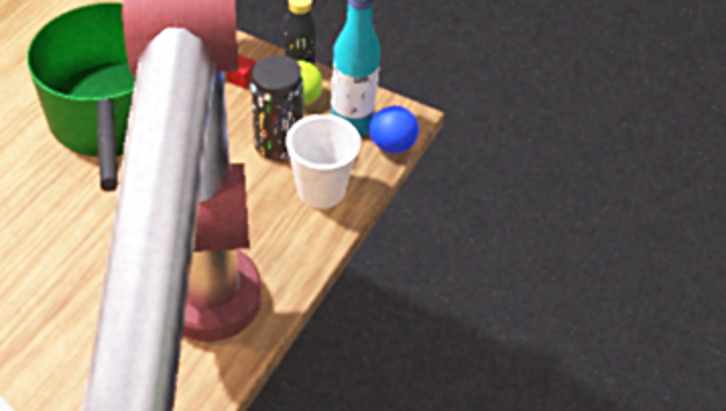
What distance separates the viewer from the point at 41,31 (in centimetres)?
117.2

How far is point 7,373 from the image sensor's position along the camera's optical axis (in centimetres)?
97.1

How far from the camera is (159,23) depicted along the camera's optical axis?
2.503 feet

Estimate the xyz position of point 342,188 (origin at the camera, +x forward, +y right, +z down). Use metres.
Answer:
(1.131, -0.029, -0.024)

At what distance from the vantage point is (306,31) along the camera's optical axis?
1232mm

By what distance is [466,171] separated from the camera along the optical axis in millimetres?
2339

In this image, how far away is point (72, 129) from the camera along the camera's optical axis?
1142 millimetres

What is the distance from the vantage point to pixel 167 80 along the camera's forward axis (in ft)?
2.441

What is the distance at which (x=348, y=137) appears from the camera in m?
1.123

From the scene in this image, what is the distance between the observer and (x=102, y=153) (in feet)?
3.310
